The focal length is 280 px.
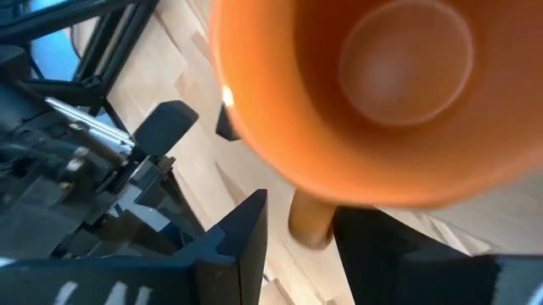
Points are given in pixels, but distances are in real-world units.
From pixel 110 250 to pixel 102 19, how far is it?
416 mm

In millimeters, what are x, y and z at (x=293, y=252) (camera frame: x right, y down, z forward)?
(23, 131, 363)

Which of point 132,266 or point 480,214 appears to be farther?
point 480,214

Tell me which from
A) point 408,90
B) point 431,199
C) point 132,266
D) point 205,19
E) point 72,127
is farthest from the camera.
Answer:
point 205,19

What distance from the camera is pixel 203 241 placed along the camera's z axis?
6.4 centimetres

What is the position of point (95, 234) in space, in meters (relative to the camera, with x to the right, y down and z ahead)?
(-0.131, 0.058, 0.196)

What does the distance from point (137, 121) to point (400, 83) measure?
1.496ft

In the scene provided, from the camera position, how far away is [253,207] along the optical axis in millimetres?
86

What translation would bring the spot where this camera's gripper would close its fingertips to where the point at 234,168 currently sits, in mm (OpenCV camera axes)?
(-70, 2, 280)

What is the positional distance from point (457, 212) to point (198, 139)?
33.8 centimetres

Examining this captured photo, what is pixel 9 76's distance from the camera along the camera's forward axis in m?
0.19

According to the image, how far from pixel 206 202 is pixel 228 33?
0.38 metres

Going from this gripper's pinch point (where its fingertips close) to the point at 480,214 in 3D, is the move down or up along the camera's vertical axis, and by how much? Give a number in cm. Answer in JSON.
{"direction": "down", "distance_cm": 4.0}

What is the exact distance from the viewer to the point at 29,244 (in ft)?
0.45

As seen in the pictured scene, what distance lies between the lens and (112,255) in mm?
200

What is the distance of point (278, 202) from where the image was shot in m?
0.36

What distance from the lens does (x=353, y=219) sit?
8.3 cm

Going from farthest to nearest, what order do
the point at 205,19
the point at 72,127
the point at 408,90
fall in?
the point at 205,19, the point at 72,127, the point at 408,90

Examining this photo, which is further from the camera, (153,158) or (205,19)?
(205,19)

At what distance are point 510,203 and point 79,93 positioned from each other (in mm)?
611

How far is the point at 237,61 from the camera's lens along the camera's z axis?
80mm

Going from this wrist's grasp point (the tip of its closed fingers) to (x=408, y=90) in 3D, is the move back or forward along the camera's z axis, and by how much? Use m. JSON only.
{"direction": "forward", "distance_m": 0.024}

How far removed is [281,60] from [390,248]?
0.07 meters

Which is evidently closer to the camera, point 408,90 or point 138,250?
point 408,90

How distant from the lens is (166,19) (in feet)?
1.35

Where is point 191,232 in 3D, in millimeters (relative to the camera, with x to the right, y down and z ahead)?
(-75, 70, 242)

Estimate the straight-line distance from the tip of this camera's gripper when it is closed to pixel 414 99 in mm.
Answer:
75
